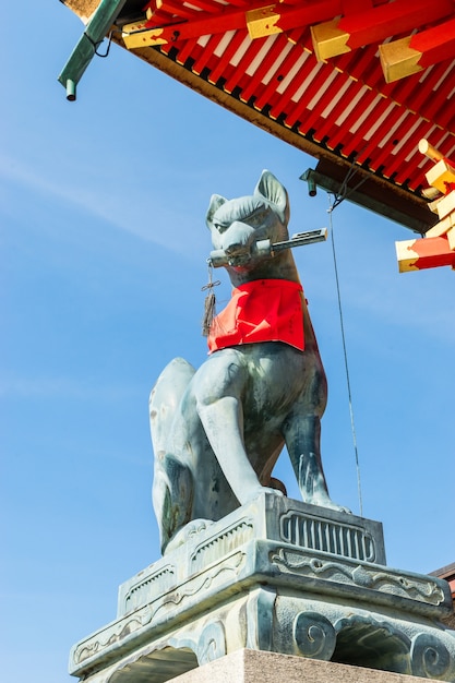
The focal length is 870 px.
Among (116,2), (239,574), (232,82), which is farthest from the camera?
(232,82)

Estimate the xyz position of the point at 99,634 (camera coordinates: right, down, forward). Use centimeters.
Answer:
(-51, 118, 350)

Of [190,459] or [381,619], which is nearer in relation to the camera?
[381,619]

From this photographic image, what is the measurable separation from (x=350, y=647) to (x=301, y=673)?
1.72ft

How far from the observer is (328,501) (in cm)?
336

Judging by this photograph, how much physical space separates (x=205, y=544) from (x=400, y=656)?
2.51ft

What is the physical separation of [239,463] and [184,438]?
1.52ft

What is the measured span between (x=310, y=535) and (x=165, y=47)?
2.91 m

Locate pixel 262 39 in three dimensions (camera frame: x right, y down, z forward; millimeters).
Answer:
(196, -1690, 4883)

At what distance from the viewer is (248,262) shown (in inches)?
148

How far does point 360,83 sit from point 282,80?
46 cm

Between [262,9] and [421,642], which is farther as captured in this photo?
[262,9]

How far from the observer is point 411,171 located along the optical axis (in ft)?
19.2

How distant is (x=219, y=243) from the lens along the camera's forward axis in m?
3.78

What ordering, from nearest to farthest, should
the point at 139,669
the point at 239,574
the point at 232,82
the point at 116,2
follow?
the point at 239,574
the point at 139,669
the point at 116,2
the point at 232,82

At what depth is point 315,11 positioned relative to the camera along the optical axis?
14.5 feet

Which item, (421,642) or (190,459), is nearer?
(421,642)

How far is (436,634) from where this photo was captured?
301cm

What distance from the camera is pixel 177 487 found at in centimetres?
367

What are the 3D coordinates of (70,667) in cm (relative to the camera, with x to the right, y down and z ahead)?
(-65, 136, 363)

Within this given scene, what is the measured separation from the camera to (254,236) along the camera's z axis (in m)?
3.74

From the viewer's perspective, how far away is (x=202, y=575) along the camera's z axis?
2979 millimetres

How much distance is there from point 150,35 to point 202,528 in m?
2.43
